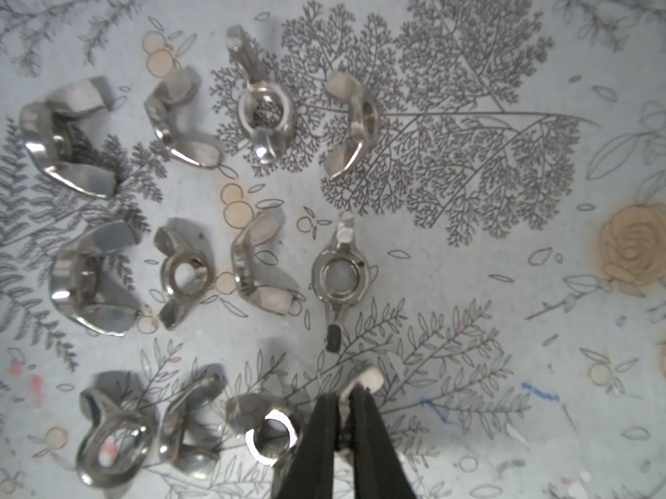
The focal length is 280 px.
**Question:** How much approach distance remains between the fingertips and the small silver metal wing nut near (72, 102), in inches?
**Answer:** 1.7 inches.

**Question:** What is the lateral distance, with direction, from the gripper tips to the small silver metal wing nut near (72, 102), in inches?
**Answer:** Left by 3.7 inches.

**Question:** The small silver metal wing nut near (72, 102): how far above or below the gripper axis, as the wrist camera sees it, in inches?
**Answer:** Up by 3.4 inches.

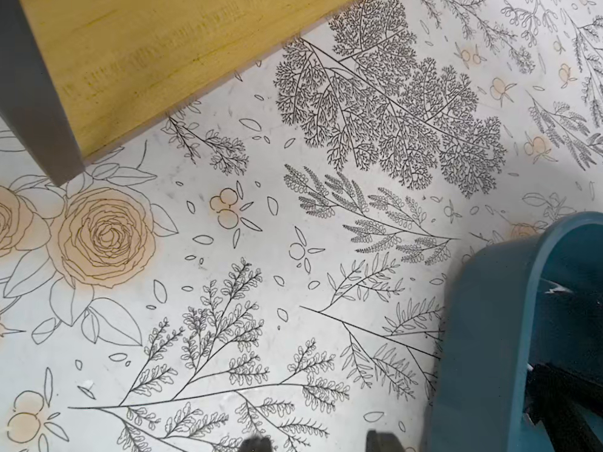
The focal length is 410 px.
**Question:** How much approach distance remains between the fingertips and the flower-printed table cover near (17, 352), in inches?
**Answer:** 2.1 inches.

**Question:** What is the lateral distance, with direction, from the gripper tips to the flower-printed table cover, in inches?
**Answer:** Left by 4.3 inches.

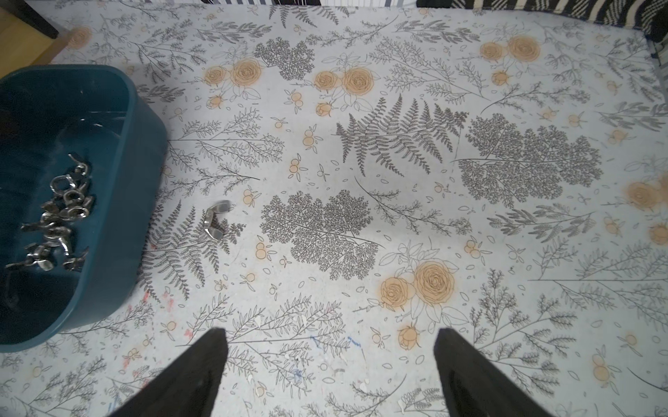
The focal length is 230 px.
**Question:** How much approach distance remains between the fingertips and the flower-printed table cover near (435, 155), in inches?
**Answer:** 8.0 inches.

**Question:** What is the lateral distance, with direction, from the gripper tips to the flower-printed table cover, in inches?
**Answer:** Right by 4.6 inches.

